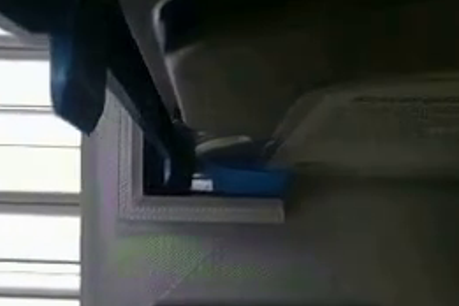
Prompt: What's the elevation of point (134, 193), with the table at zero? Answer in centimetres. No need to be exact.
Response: 4

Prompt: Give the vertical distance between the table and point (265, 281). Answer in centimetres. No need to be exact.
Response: 0

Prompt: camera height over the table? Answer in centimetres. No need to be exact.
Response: 18

